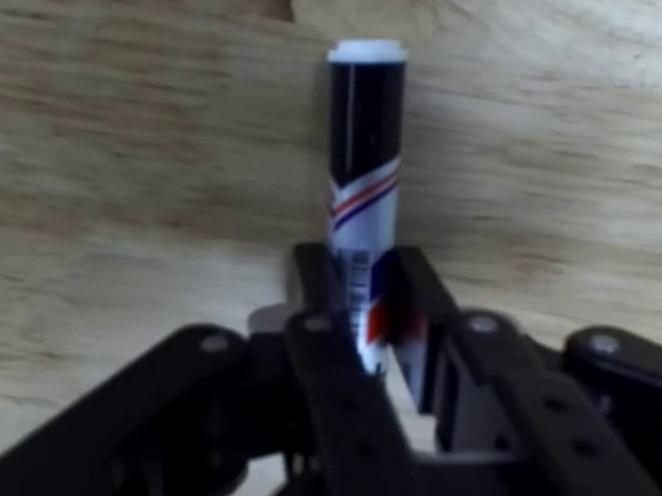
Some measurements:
Range to the spot at pixel (x=213, y=412)? Report lengths in inches. Roughly is fine.
Approximately 5 in
How far do you reckon the spot at pixel (x=236, y=217) is from the spot at pixel (x=624, y=290)? Report lengths in inches. Roughly is fine.
Approximately 4 in
Quick one: depth of the spot at pixel (x=336, y=495)? Report lengths in inches. Roughly is fine.
Approximately 3 in
So how far away from us is the spot at pixel (x=406, y=180) in this picture? Report lengths in inches. Roughly is fine.
Approximately 7 in
